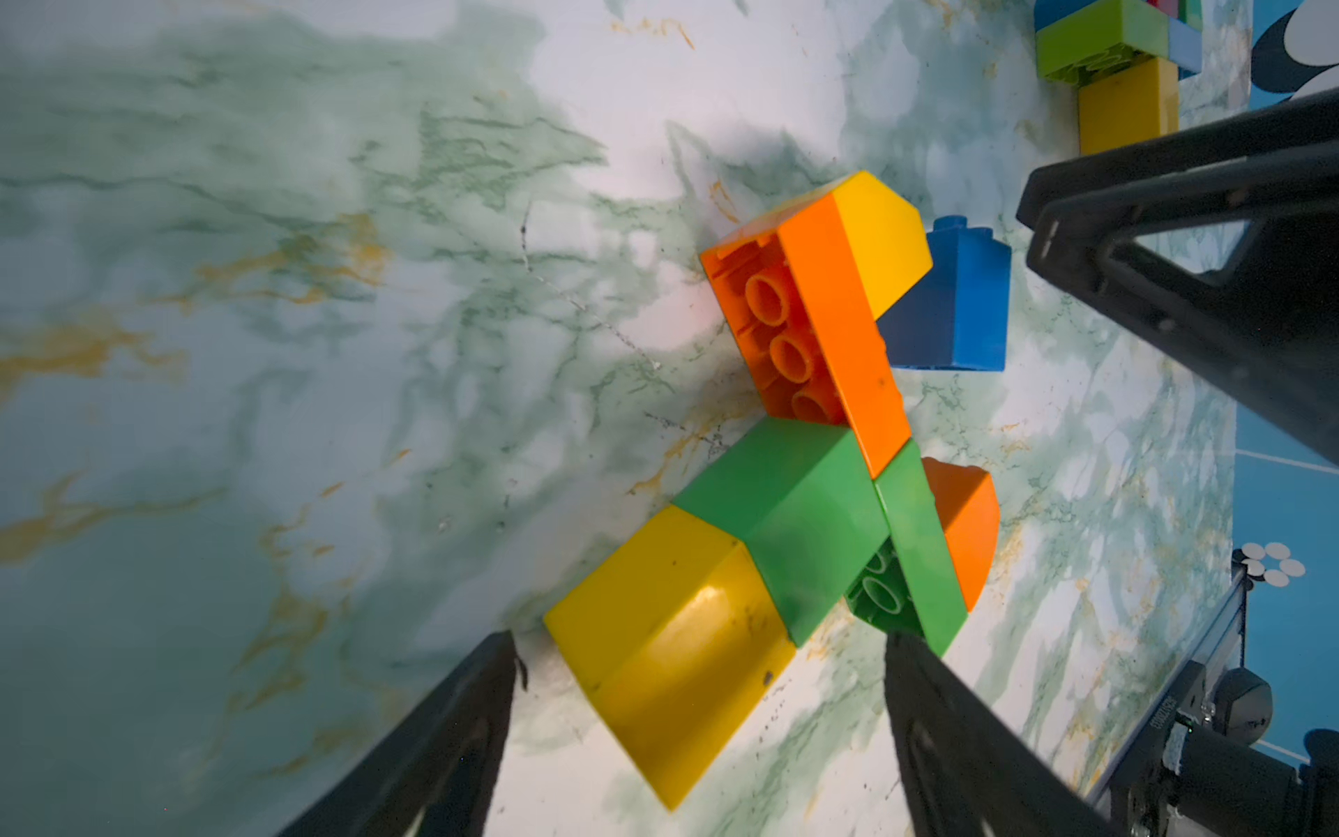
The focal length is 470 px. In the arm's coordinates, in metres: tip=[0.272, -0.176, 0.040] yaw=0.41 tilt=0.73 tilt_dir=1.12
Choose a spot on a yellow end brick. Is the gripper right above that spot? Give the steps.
Yellow end brick: pixel (666, 653)
Where the gripper would land: (690, 658)
Error right in the picture ≈ -0.005 m
Error up in the picture ≈ 0.003 m
Picture right, in the arm's axes = (cos(yaw), sin(yaw)) = (cos(0.41), sin(0.41)) = (0.917, 0.399)
Picture up, in the arm's axes = (-sin(yaw), cos(yaw)) = (-0.399, 0.917)
Move = error right * picture right + error up * picture up = -0.005 * (0.917, 0.399) + 0.003 * (-0.399, 0.917) = (-0.006, 0.001) m
Goal = tip + move = (0.272, -0.176) + (-0.006, 0.001) = (0.266, -0.175) m
Length of the move = sqrt((-0.006)^2 + 0.001^2) = 0.006 m
Lined up (within 0.02 m)? 0.006 < 0.02, so yes
